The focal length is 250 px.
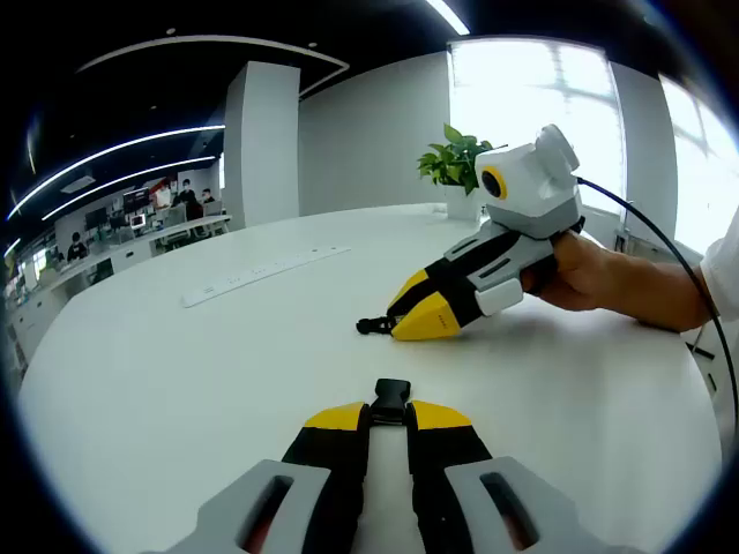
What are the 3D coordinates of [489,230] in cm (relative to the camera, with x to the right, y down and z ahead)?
(9.9, -5.4, 20.3)

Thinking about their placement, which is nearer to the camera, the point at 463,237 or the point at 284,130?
the point at 463,237

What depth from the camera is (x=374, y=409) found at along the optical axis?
4.58 inches

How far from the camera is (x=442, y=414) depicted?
0.09m

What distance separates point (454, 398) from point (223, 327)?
0.677 feet

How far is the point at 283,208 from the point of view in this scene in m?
2.15

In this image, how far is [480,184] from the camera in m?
0.18

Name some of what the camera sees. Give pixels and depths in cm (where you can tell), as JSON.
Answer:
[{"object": "buckle", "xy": [392, 399], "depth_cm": 12.1}, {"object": "potted plant", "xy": [460, 162], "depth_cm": 70.2}, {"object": "white table", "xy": [173, 381]}, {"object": "flat white strip", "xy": [265, 274], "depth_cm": 32.7}]

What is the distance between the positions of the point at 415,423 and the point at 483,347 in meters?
0.10

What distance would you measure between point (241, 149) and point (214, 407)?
2.29 metres

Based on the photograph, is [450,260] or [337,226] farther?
[337,226]

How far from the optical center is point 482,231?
0.687 feet

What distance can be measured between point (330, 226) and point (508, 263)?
0.59 meters

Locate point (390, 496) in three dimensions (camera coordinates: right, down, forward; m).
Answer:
(0.005, 0.088, 0.077)

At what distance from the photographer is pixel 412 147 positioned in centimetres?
213.5

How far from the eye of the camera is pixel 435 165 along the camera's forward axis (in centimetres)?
80.4

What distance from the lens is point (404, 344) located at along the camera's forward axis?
18.1 cm

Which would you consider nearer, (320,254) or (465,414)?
(465,414)
